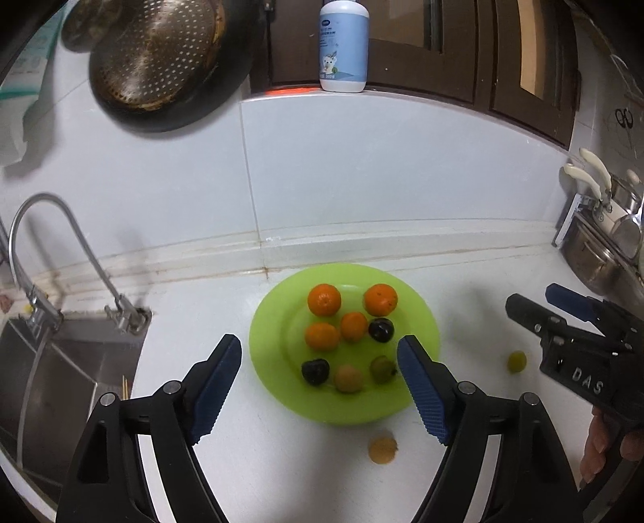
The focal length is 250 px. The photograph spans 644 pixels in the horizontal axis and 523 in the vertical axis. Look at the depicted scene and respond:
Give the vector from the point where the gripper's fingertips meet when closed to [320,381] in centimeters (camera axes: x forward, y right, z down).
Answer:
(9.9, 0.1, 7.3)

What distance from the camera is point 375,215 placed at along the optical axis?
355mm

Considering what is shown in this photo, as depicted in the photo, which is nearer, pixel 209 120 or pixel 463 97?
pixel 209 120

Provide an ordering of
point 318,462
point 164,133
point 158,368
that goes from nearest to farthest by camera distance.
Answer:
point 318,462 < point 164,133 < point 158,368

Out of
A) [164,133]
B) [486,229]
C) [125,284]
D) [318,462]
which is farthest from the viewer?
[486,229]

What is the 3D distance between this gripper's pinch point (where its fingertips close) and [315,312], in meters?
0.159

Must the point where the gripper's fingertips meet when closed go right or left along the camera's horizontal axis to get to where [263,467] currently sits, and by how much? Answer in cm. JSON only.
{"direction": "left", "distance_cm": 5.2}

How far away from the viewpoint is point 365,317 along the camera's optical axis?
0.899ft

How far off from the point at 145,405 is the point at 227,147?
0.926 feet

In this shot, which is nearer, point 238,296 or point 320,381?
point 320,381

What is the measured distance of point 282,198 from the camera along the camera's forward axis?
317mm

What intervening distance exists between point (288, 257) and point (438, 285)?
0.767 feet

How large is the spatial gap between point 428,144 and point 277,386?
1.150ft

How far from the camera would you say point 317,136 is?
26.5 cm

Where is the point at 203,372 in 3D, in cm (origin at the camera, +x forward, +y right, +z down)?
(8.0, -4.3, 3.7)

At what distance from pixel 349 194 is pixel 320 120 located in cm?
11.2

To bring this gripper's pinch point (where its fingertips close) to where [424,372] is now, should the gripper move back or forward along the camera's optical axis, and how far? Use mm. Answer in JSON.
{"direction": "back", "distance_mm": 49}

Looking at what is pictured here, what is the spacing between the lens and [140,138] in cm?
21.7

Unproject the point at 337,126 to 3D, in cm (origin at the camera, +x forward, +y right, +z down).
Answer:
(25.9, 2.2, -17.5)

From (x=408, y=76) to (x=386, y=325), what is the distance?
0.357 m

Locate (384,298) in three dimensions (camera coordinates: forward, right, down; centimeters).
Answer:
(28.4, 7.7, 3.0)

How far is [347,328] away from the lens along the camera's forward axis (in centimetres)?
26.6

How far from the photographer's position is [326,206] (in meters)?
0.333

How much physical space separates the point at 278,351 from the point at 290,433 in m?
0.092

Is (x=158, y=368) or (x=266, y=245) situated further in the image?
(x=266, y=245)

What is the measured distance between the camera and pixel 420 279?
359 mm

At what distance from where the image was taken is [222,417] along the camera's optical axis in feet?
0.695
